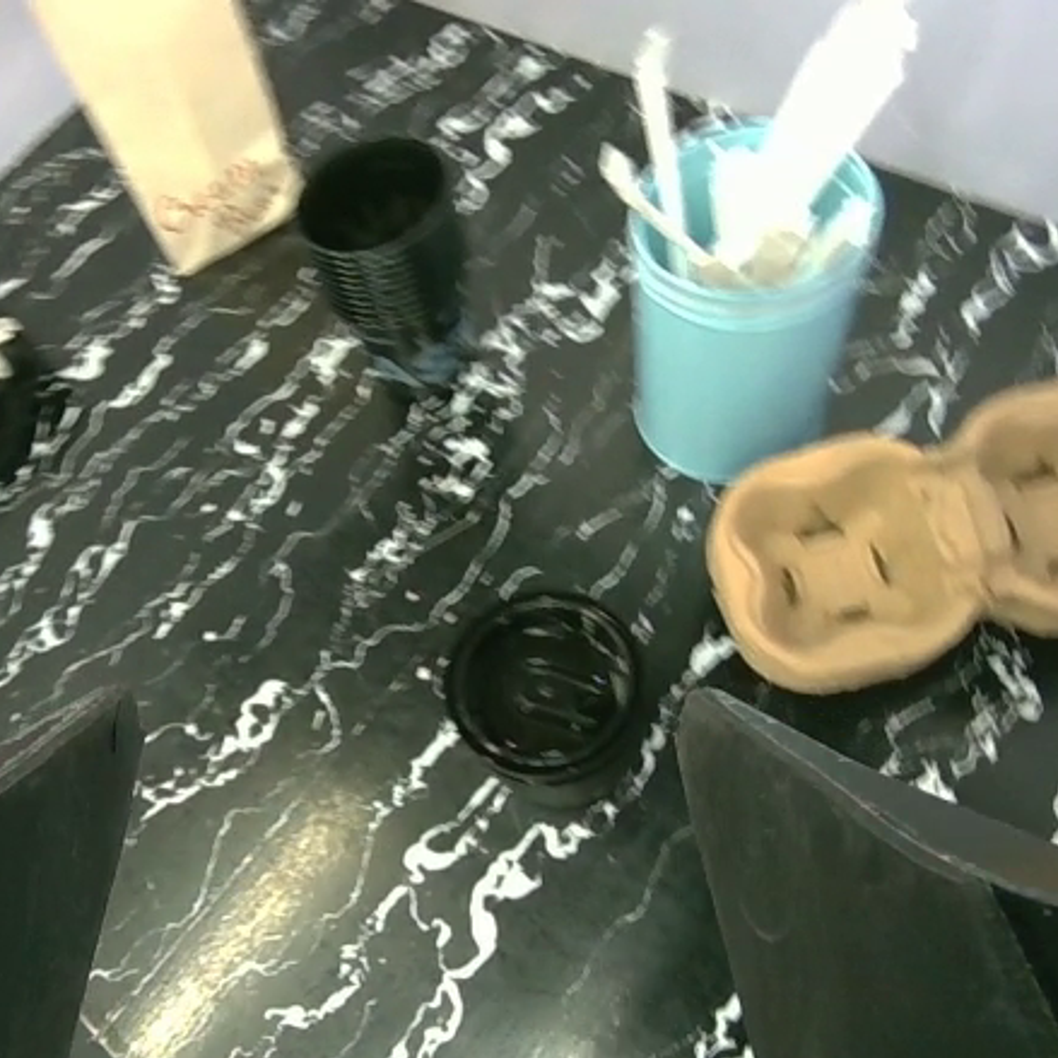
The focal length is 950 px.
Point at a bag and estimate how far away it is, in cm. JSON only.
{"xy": [169, 78], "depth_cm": 58.0}
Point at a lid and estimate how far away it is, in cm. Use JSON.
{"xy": [543, 668], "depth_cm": 44.0}
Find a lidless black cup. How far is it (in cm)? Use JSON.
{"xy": [377, 218], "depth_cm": 54.5}
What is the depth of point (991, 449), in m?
0.431
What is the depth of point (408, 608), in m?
0.551
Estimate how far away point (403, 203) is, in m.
0.538
